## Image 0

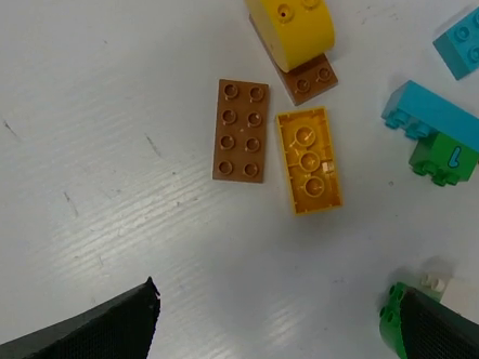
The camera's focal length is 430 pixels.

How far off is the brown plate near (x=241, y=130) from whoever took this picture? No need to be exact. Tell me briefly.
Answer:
The brown plate near (x=241, y=130) is at a depth of 11 in.
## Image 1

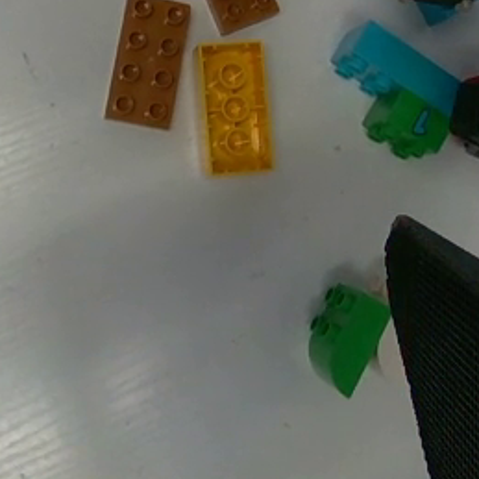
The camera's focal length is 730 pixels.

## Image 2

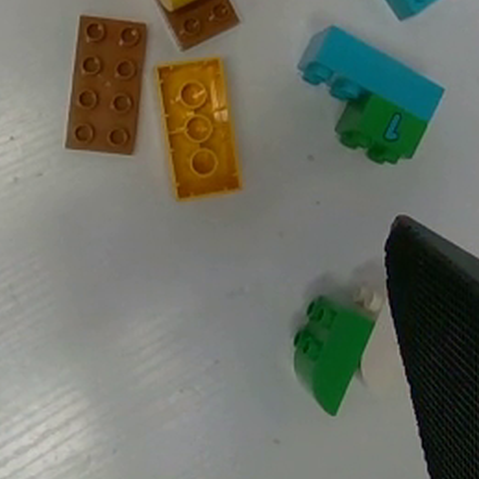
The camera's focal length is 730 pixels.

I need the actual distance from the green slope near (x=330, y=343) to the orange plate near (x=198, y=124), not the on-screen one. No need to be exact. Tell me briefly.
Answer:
The distance from the green slope near (x=330, y=343) to the orange plate near (x=198, y=124) is 5 in.
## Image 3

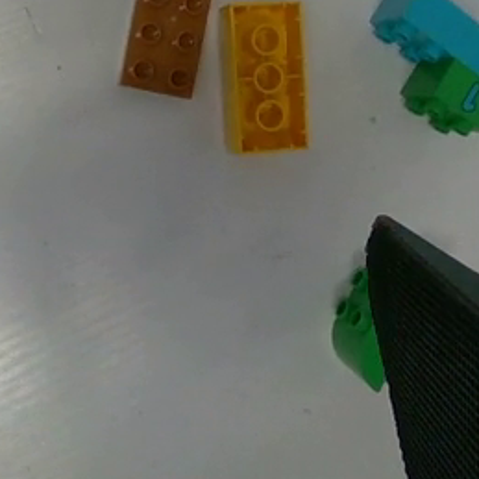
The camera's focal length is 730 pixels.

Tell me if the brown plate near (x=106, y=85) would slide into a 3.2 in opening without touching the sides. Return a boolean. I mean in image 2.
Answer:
true
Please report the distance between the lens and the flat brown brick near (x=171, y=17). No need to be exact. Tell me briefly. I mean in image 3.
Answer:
The flat brown brick near (x=171, y=17) has a depth from the camera of 12 in.
